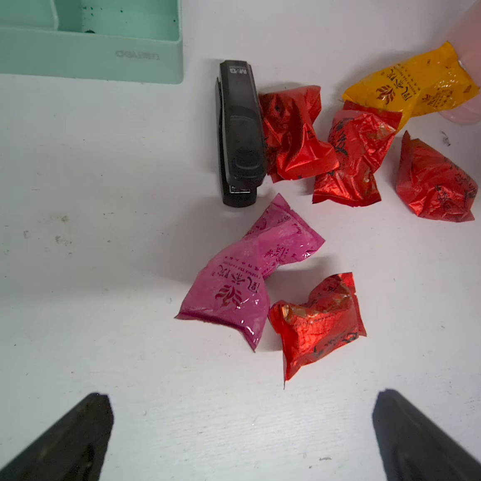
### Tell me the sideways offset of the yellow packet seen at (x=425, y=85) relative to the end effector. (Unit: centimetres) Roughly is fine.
right 15cm

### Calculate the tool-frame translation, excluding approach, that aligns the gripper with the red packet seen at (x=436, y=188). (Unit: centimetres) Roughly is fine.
right 16cm; up 2cm

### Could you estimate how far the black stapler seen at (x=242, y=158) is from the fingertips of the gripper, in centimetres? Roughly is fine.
approximately 15cm

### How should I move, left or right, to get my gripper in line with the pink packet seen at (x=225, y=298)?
left

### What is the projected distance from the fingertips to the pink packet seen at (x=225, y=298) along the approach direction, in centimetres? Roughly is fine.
approximately 7cm

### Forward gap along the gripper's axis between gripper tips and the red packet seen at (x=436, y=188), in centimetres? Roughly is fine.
approximately 17cm

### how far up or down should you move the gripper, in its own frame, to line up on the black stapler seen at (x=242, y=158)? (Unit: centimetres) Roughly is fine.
up 5cm

